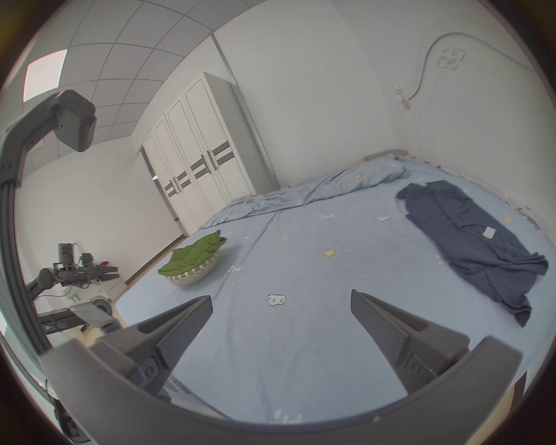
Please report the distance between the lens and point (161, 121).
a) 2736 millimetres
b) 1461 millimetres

b) 1461 millimetres

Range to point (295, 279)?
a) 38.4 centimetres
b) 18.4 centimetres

a) 38.4 centimetres

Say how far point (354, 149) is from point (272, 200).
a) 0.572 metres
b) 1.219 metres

b) 1.219 metres

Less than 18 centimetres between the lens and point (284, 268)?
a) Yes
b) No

b) No

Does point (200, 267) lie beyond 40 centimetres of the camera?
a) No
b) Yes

b) Yes

